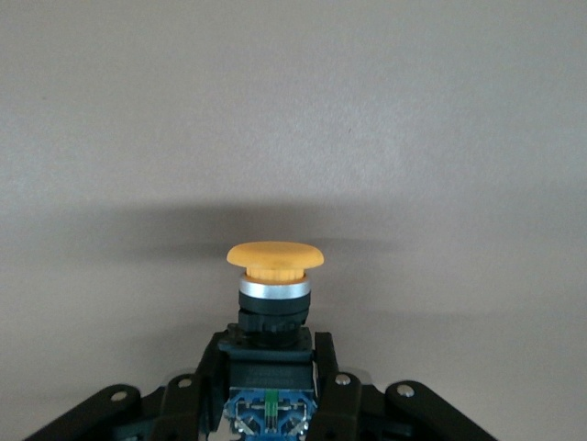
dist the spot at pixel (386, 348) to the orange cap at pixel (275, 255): 9.4 centimeters
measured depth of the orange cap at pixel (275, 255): 14.0 centimeters
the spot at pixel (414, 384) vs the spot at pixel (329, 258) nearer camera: the spot at pixel (414, 384)
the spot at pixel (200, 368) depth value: 12.8 centimeters
